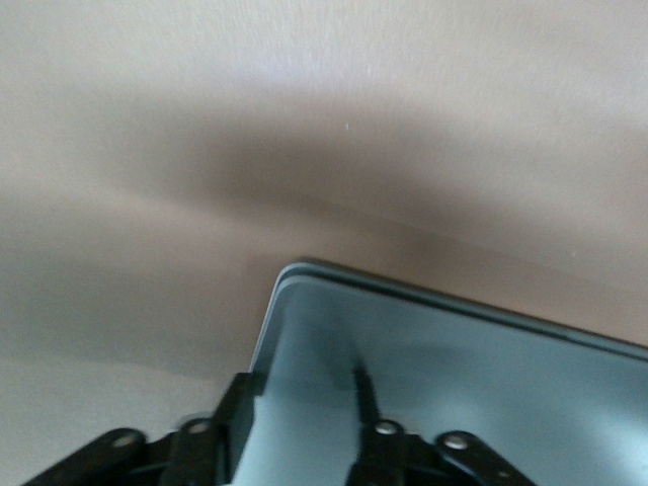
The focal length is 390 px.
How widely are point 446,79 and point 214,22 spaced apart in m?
0.074

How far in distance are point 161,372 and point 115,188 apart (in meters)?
0.082

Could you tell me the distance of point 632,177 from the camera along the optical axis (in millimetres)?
146

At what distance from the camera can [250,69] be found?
0.402ft

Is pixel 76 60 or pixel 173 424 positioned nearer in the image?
pixel 76 60

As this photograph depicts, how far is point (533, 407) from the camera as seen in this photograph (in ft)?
0.609

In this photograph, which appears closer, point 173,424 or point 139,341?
point 139,341

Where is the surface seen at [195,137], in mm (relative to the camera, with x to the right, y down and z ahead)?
(-44, -37, 130)

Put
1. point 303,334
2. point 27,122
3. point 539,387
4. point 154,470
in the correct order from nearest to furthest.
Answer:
point 154,470 → point 27,122 → point 303,334 → point 539,387

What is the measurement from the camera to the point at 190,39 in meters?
0.118

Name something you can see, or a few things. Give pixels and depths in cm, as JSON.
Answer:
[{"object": "lid", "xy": [456, 385], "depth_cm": 17.6}]

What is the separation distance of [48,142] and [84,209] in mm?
24

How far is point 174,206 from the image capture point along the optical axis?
13.9 cm

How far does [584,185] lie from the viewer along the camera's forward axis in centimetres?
14.6

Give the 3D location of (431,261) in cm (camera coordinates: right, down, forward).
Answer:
(4.2, 0.6, 15.6)

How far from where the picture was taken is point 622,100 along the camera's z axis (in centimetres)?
13.4

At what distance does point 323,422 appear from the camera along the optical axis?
0.181 m
